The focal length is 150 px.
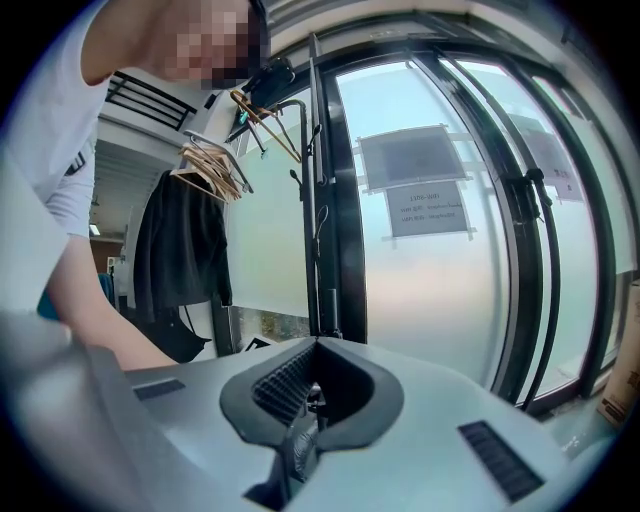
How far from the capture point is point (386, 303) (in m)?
0.54

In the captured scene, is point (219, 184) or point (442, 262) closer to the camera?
point (442, 262)

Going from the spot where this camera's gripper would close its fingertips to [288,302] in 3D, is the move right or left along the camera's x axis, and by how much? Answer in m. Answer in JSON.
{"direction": "left", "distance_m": 0.153}

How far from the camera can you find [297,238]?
0.73 m

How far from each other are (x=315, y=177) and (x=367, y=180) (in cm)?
22.5

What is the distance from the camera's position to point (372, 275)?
1.876ft

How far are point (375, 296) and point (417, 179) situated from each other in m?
0.50

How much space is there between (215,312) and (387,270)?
40.16 inches

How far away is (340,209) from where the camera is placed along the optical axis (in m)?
0.63

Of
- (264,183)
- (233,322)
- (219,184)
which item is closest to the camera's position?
(219,184)

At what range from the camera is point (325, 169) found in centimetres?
61.5

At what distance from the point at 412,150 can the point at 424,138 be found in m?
0.10

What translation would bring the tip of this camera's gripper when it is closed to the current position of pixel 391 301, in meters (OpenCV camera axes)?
(0.277, 0.102, 0.428)

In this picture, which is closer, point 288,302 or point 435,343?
point 435,343

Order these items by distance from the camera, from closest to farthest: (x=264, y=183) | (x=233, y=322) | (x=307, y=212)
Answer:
1. (x=307, y=212)
2. (x=264, y=183)
3. (x=233, y=322)

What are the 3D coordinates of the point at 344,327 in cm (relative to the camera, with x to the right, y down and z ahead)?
(10.0, 27.5, 59.1)

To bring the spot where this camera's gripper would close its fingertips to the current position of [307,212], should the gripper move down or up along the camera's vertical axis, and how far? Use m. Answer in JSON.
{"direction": "up", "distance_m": 0.167}

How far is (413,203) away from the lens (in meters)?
0.51

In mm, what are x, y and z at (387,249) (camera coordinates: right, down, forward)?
(258, -43, 551)

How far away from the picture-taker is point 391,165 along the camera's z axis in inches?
21.49

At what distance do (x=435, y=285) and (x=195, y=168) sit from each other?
1154mm

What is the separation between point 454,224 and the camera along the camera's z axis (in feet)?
1.45

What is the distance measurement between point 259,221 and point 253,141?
857 mm

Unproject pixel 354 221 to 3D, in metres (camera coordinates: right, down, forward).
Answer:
(0.141, -0.161, 0.601)

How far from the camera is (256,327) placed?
90.3 centimetres

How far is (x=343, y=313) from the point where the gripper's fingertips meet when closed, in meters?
0.53
